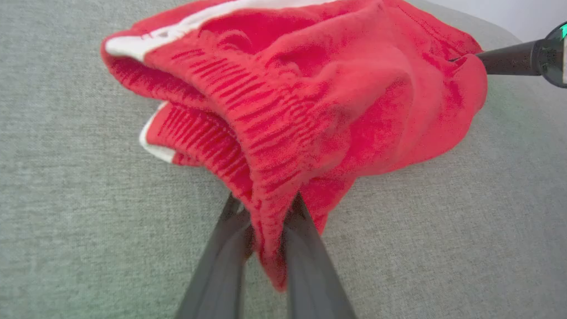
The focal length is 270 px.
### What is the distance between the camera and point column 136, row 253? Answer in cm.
10.3 cm

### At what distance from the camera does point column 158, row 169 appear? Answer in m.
0.119 m

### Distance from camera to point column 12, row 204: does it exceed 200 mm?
No

